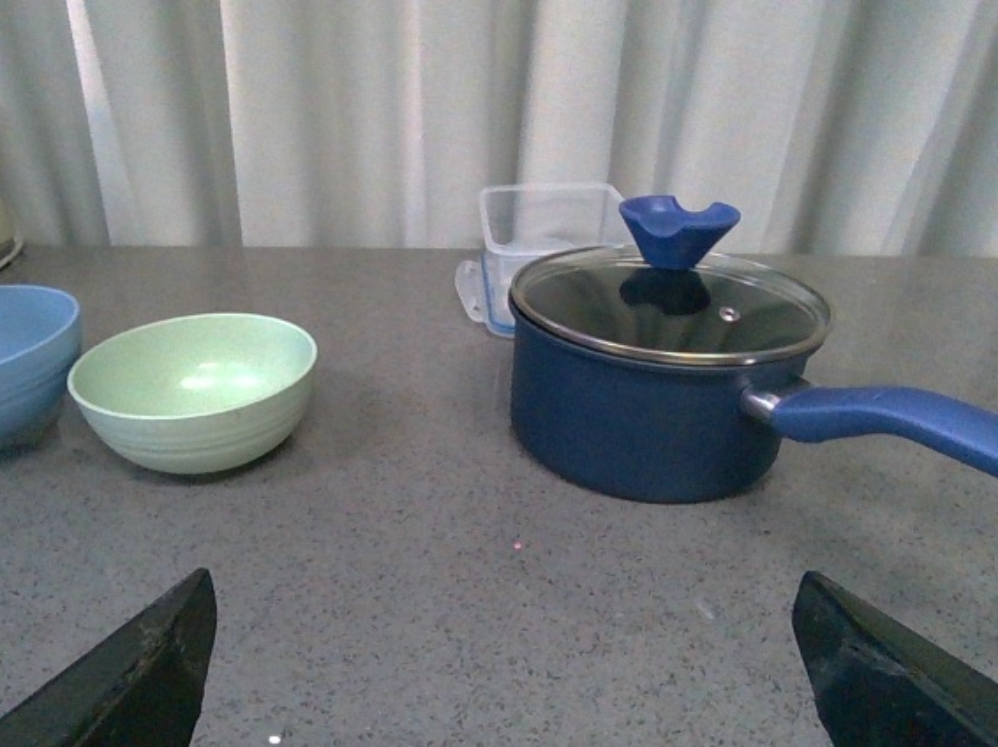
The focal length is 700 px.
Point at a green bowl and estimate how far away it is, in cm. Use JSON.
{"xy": [200, 391], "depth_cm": 44.7}
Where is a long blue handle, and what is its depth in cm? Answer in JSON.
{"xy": [815, 414], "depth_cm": 30.0}
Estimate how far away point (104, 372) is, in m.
0.402
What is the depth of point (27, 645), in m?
0.288
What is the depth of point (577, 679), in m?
0.274
